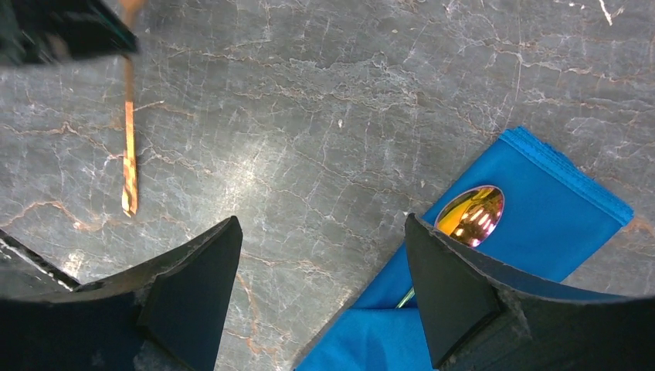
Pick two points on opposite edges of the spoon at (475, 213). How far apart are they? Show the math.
True size ≈ 3.1 cm
Edges: (454, 199), (495, 226)
Apparent size = sqrt((495 - 454)^2 + (226 - 199)^2) = 49 px
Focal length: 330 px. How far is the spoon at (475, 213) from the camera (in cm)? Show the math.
Distance from the camera = focal length * true size / apparent size = 330 * 3.1 / 49 = 20.9 cm
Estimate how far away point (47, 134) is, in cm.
27.6
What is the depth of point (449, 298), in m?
0.096
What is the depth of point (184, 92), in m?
0.257
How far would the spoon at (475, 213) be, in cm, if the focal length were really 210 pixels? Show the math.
Distance from the camera = focal length * true size / apparent size = 210 * 3.1 / 49 = 13.3 cm
